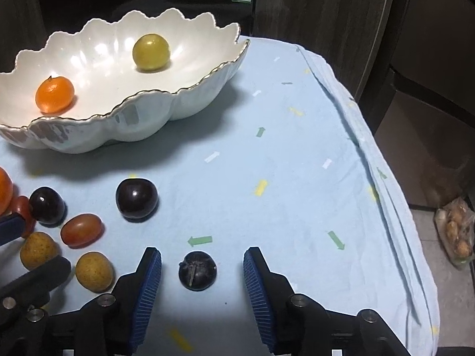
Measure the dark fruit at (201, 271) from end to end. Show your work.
True size ≈ 2.1 cm
Edge pixels: (178, 271), (217, 271)
Size in pixels = 217 − 178 = 39 px
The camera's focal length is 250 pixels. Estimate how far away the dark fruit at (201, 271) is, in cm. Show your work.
Distance = focal length × true size / size in pixels = 250 × 2.1 / 39 = 13.5 cm
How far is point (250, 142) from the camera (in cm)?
20.2
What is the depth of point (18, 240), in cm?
14.3
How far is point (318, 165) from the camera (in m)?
0.18
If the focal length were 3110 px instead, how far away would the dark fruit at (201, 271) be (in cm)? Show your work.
Distance = focal length × true size / size in pixels = 3110 × 2.1 / 39 = 167.5 cm
